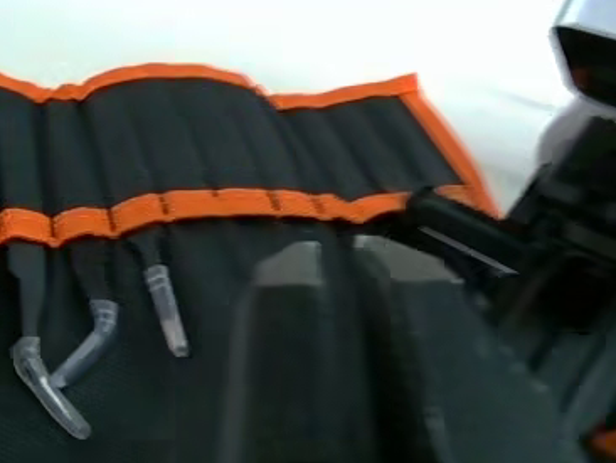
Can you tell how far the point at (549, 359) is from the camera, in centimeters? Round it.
I'd estimate 16 cm.
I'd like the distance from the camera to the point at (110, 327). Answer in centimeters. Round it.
Looks like 15 cm.
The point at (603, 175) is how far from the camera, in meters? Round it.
I'd estimate 0.17 m.
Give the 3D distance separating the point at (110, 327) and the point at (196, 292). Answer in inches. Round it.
My estimate is 1 in.
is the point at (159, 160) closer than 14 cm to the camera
No
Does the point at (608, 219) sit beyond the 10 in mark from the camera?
No
